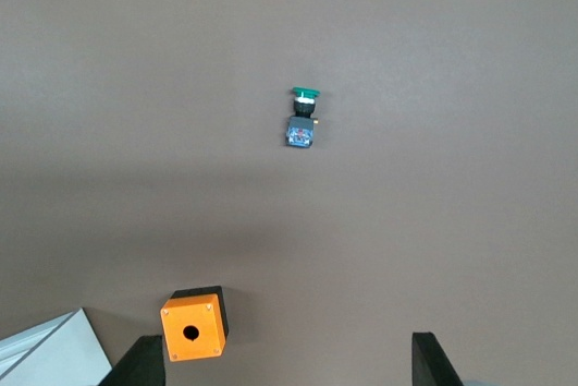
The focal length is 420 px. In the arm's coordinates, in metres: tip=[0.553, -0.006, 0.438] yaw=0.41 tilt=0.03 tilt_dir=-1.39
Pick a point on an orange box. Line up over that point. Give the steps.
Orange box: at (194, 315)
Going straight down, the gripper lands at: (307, 184)
Error right in the picture ~ -0.154 m
Error up in the picture ~ -0.170 m
Picture right, in the arm's axes = (cos(yaw), sin(yaw)) = (cos(0.41), sin(0.41)) = (0.917, 0.399)
Picture up, in the arm's axes = (-sin(yaw), cos(yaw)) = (-0.399, 0.917)
Move = error right * picture right + error up * picture up = -0.154 * (0.917, 0.399) + (-0.170) * (-0.399, 0.917) = (-0.073, -0.217) m
New position = tip + move = (0.553, -0.006) + (-0.073, -0.217) = (0.480, -0.223) m
Length of the move = sqrt((-0.073)**2 + (-0.217)**2) = 0.229 m
Lined up before moving (within 0.02 m)? 0.229 >= 0.02, so no
